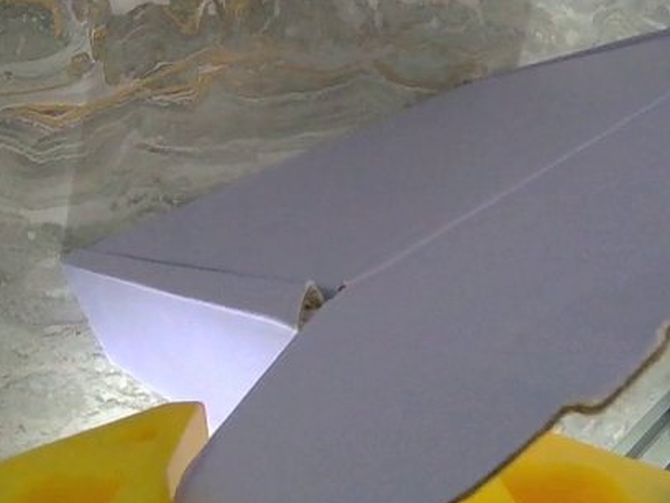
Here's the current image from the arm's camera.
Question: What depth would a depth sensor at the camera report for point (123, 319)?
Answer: The range from the camera to point (123, 319) is 0.175 metres.

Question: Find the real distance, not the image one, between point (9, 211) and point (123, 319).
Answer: Taking depth into account, point (9, 211) and point (123, 319) are 0.055 metres apart.

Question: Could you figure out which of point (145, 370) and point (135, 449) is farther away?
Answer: Of point (145, 370) and point (135, 449), the one with the larger depth is point (145, 370).

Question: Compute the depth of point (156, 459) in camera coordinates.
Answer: Seen from the camera, point (156, 459) lies at a depth of 0.073 metres.

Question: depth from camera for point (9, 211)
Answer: The depth of point (9, 211) is 0.192 metres.

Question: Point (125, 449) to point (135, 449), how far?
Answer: The straight-line distance between point (125, 449) and point (135, 449) is 0.001 metres.

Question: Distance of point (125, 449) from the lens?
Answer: From the viewpoint of this photo, point (125, 449) is 0.075 metres away.

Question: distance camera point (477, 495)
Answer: The camera sees point (477, 495) at a depth of 0.067 metres.

